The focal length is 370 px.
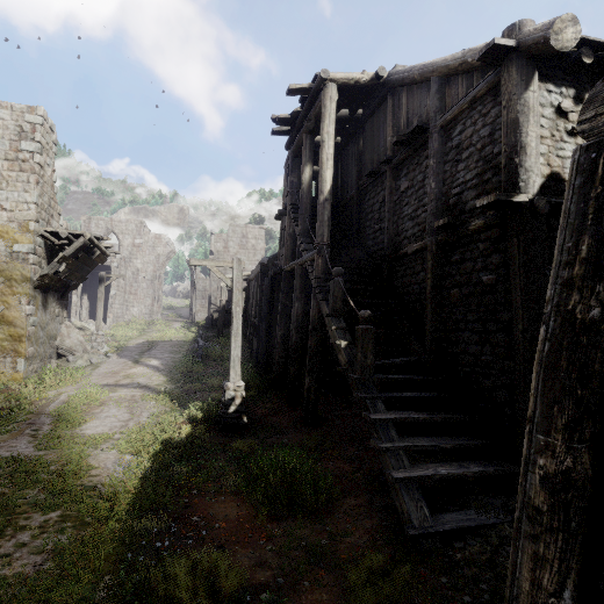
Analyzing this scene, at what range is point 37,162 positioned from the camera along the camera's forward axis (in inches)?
575

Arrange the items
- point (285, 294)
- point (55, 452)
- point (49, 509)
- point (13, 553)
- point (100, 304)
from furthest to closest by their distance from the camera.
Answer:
1. point (100, 304)
2. point (285, 294)
3. point (55, 452)
4. point (49, 509)
5. point (13, 553)

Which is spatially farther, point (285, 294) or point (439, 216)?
point (285, 294)

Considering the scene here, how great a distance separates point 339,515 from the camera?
20.2 feet

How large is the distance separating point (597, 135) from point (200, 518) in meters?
6.85

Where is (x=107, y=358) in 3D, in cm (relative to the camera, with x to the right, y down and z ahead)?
(-1037, 297, 1928)

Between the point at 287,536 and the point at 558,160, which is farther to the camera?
the point at 558,160

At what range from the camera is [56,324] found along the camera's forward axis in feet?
59.1

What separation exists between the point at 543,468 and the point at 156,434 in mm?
8627

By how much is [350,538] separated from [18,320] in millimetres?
15050

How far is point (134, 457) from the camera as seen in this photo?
7.77m

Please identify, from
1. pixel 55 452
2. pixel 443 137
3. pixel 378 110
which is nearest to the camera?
pixel 55 452

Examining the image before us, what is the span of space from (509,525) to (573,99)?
751 centimetres

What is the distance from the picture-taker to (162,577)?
4.57m

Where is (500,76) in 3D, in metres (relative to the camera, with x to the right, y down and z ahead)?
(3.80, -4.37, 7.29)

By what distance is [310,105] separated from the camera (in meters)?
12.6

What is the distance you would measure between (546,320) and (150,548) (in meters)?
5.59

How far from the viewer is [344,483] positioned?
7279 millimetres

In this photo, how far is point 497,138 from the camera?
735 centimetres

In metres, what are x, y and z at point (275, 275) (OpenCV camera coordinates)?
(-1.30, -1.27, 17.72)

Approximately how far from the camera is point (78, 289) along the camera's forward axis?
32.6 metres

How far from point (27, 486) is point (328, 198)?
9669mm
